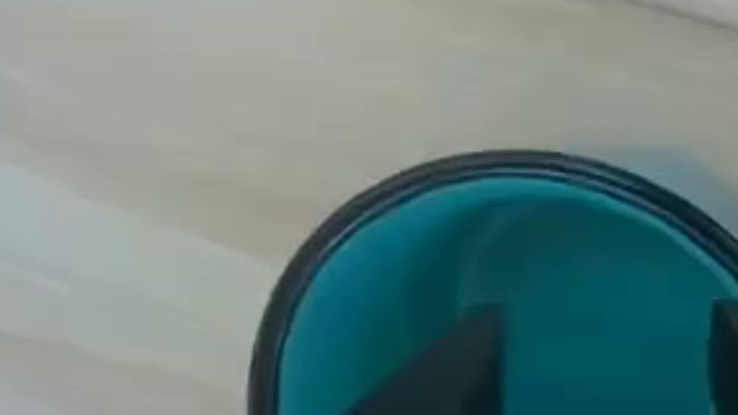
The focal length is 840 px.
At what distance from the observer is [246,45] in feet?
0.93

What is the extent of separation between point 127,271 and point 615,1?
310mm

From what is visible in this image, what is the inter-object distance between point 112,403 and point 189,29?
303mm

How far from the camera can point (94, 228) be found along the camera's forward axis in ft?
1.67

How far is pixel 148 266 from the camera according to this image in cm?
49.8

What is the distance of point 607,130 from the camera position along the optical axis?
0.23 metres

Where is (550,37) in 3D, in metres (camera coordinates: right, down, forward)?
(0.052, -0.049, 0.233)

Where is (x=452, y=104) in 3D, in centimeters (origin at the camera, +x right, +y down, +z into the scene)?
(2.6, -3.1, 24.7)

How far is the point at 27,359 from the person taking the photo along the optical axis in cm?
55.0

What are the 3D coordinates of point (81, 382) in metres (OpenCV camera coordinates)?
(-0.165, 0.103, 0.535)

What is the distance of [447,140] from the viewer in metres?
0.25

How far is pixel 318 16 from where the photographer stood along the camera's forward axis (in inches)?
10.39

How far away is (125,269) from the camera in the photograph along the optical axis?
0.51 meters

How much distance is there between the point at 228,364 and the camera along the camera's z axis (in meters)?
0.48
